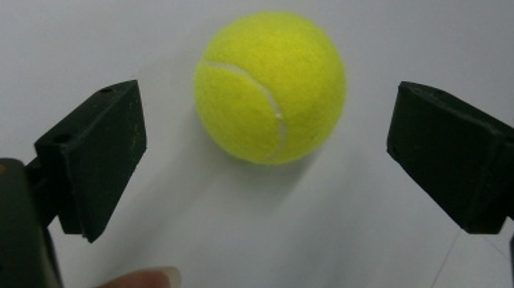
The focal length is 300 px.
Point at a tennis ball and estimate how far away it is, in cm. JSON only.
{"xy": [270, 70], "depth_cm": 10.6}
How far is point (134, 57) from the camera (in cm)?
16.4
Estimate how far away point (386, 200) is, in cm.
16.2
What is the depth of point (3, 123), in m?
0.14
